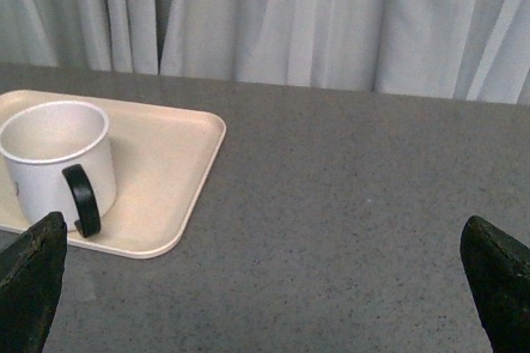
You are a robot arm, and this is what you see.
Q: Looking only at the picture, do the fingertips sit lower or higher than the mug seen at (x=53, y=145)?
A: Lower.
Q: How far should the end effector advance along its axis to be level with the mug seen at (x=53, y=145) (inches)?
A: 12.3 in.
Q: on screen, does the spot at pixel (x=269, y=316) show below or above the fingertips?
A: Below.
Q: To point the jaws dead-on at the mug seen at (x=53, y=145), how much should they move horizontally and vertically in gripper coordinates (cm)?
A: Left 17.7 cm; down 18.2 cm.
